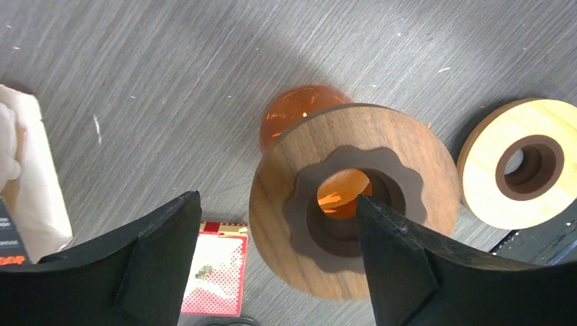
dist the spot at (295, 10) to the spot at (115, 161) (cm)?
Answer: 19.6cm.
How far apart, point to point, are the spot at (402, 22) and the spot at (461, 144) (cm)?
Answer: 12.3cm.
What's the distance from my viewpoint to the spot at (461, 144) (cm)?
Answer: 30.1cm.
between the spot at (534, 128) and the spot at (457, 300) which is further from camera
Answer: The spot at (534, 128).
